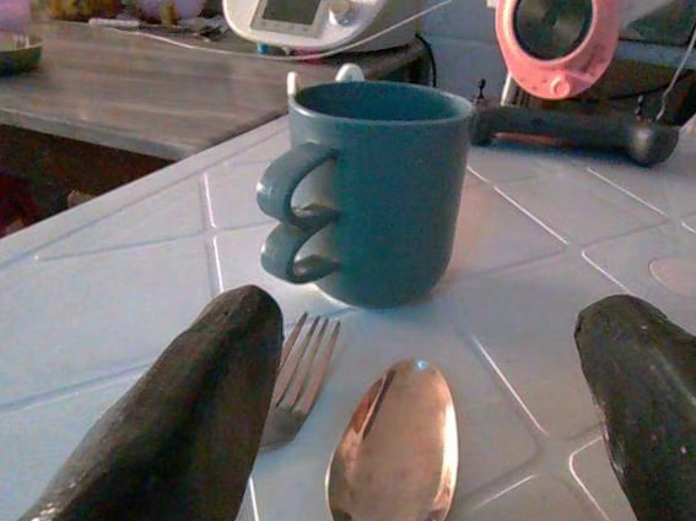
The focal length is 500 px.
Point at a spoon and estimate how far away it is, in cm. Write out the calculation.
Location: (395, 463)
Endpoints: (328, 472), (457, 472)
Span in the image = 457 − 328 = 129 px
Real span ≈ 4.1 cm
Depth = focal length × real span ÷ span in the image = 500 × 4.1 ÷ 129 = 15.9 cm
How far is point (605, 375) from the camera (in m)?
0.090
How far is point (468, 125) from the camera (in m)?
0.203
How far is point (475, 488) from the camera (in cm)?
15.8
